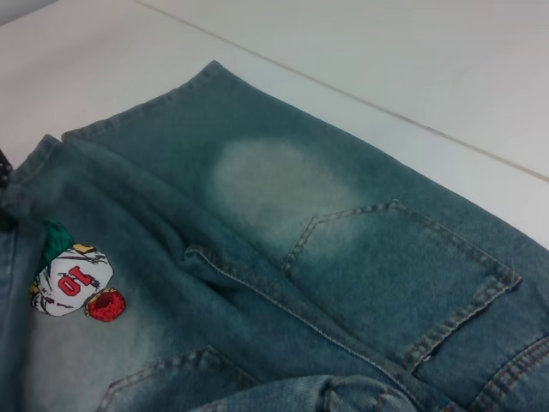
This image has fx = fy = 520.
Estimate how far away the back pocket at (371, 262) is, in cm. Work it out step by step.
Actual span ~ 12.7 cm
Edges: (309, 223), (462, 321)
Span in pixels = sqrt((462 - 309)**2 + (321 - 223)**2) = 182 px
Distance from the camera = focal length * actual span / span in pixels = 520 * 12.7 / 182 = 36.3 cm
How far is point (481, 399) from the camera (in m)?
0.280
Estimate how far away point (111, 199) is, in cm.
42.6
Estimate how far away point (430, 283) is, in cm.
33.8
